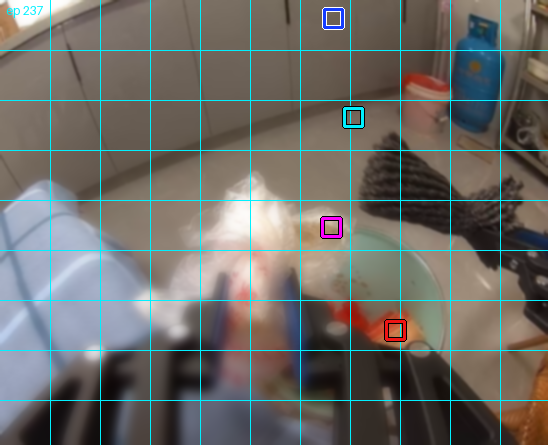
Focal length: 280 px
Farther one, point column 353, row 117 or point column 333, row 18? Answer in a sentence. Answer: For point column 353, row 117 versus point column 333, row 18, the deeper object is point column 353, row 117.
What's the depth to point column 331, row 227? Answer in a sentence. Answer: From the viewpoint of this photo, point column 331, row 227 is 5.1 in away.
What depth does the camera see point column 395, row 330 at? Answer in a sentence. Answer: From the lens, point column 395, row 330 is about 10.7 in away.
